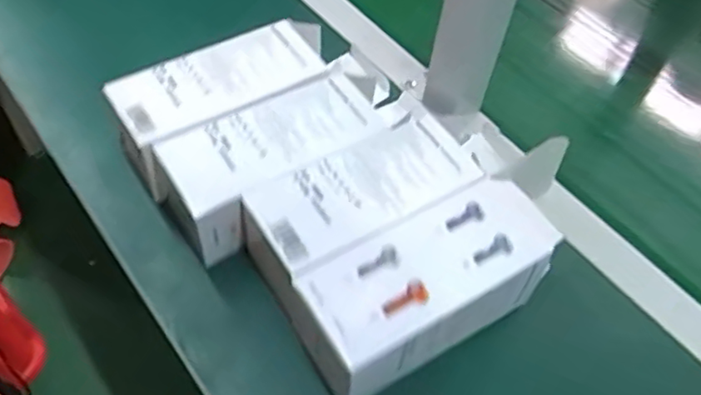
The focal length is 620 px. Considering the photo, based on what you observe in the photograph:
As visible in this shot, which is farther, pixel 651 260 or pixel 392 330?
pixel 651 260

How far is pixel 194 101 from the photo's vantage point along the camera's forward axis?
0.48 metres

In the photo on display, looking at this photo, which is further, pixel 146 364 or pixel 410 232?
pixel 146 364

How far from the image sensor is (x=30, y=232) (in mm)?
1317

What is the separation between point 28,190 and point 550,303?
3.856ft

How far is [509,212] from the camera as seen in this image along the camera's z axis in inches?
17.07

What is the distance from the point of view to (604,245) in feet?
1.66

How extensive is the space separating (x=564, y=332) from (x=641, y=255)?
3.45 inches

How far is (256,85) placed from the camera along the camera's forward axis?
49.4cm

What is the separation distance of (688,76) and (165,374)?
3.562 feet

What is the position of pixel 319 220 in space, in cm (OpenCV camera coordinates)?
(-2.1, 1.5, 41.8)

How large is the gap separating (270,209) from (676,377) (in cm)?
33.2

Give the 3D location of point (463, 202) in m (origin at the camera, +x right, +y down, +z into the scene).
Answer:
(0.078, 0.004, 0.428)

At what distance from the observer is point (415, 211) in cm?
42.6

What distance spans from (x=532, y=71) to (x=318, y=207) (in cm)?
31.9

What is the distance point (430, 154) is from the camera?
0.46 meters

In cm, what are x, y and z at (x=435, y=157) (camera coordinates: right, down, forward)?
(6.2, -2.9, 45.7)

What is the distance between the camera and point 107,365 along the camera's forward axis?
4.286 ft

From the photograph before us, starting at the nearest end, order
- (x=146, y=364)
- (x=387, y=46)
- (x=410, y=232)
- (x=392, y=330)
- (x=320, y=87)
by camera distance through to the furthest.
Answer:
(x=392, y=330)
(x=410, y=232)
(x=320, y=87)
(x=387, y=46)
(x=146, y=364)

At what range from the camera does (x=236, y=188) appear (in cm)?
42.7

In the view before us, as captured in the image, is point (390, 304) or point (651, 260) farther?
point (651, 260)

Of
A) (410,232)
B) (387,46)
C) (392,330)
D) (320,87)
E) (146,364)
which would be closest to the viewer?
(392,330)

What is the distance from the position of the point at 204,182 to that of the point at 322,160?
0.08m
